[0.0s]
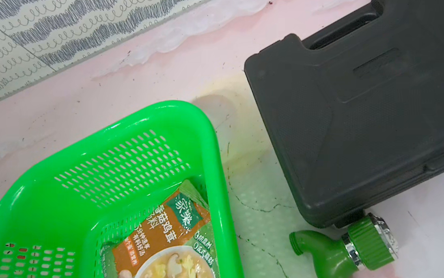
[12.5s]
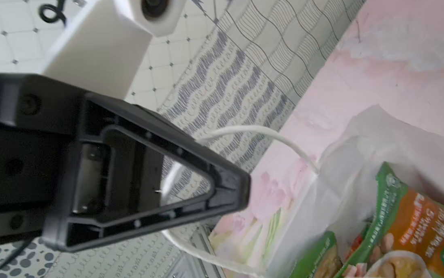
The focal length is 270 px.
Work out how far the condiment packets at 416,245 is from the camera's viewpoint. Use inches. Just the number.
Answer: 9.4
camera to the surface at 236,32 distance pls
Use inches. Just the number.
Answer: 23.8
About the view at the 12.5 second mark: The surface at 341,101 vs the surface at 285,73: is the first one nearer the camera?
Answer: Yes
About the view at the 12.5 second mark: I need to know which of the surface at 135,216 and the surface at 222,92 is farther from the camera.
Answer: surface at 222,92
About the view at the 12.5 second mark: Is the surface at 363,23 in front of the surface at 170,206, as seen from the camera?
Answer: No
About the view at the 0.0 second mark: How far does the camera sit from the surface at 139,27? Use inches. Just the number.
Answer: 23.7
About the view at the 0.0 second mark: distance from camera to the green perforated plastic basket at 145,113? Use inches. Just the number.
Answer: 11.5
